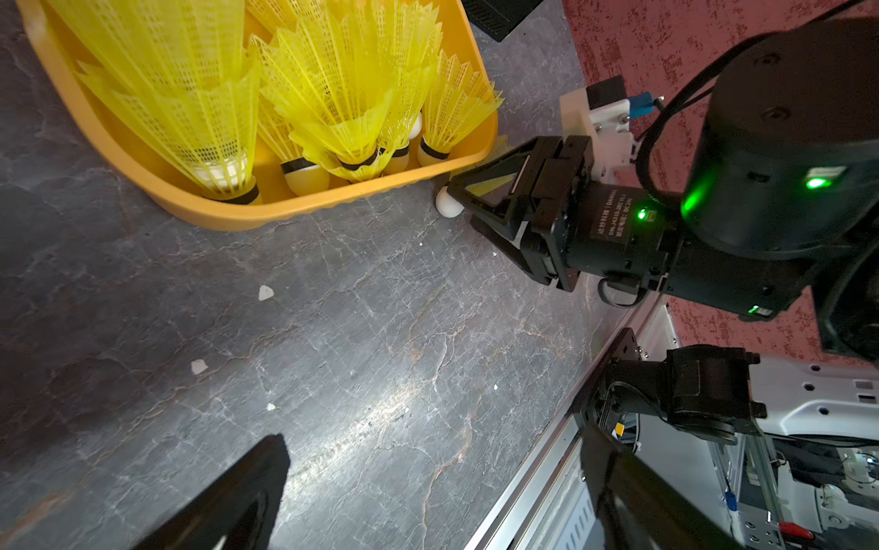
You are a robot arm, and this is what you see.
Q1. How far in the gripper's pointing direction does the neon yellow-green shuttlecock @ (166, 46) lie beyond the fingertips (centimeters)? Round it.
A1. 7 cm.

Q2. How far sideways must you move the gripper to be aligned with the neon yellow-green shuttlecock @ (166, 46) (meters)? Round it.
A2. Left 0.09 m.

